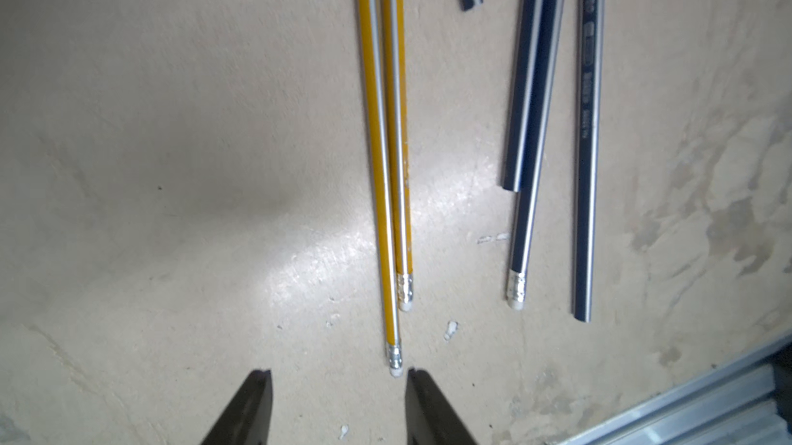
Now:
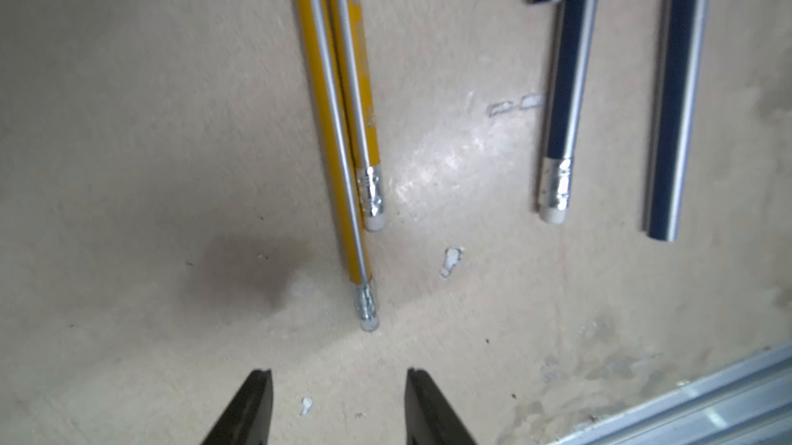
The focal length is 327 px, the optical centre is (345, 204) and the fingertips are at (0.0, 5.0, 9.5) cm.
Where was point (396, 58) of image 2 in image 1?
[427, 213]
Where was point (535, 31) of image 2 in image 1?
[505, 200]
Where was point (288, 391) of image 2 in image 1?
[332, 419]
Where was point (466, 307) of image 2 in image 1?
[460, 361]
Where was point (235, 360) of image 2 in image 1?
[298, 395]
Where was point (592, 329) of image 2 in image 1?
[543, 377]
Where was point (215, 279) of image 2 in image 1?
[295, 337]
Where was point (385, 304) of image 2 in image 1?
[406, 357]
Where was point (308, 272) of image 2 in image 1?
[358, 335]
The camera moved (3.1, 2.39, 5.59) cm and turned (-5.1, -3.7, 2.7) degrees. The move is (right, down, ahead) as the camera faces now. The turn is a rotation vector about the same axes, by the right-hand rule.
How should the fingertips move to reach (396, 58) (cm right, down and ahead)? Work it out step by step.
Same point in image 1: (427, 213)
Lens distortion: small
With the camera's turn undone = (427, 213) rotated by (5.1, 3.7, -2.7) degrees = (450, 179)
Shift in y = 179 - 58 = 121 px
Pixels from centre = 179 - 204 = -25 px
Depth = (focal length · move down - pixels from centre · move ahead) / shift = (327 · 2.39 - (-25) · 5.59) / 121 = (781.53 - (-139.75)) / 121 = 921.28 / 121 = 7.6 cm
Right of the camera ≈ 1.2 cm
Down from the camera ≈ -3.2 cm
From the fingertips = (right, down, depth) - fingertips = (1.2, -3.2, 7.6) - (0.0, 5.0, 9.5) = (1.2, -8.2, -1.9) cm
Would closing now pinch that exact spot? no
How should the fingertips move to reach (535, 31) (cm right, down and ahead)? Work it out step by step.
Same point in image 1: (505, 200)
Lens distortion: small
With the camera's turn undone = (505, 200) rotated by (5.1, 3.7, -2.7) degrees = (532, 162)
Shift in y = 162 - 31 = 131 px
Pixels from centre = 162 - 204 = -42 px
Depth = (focal length · move down - pixels from centre · move ahead) / shift = (327 · 2.39 - (-42) · 5.59) / 131 = (781.53 - (-234.78)) / 131 = 1016.31 / 131 = 7.8 cm
Right of the camera ≈ 4.6 cm
Down from the camera ≈ -3.9 cm
From the fingertips = (right, down, depth) - fingertips = (4.6, -3.9, 7.8) - (0.0, 5.0, 9.5) = (4.6, -8.9, -1.7) cm
Would closing now pinch that exact spot? no
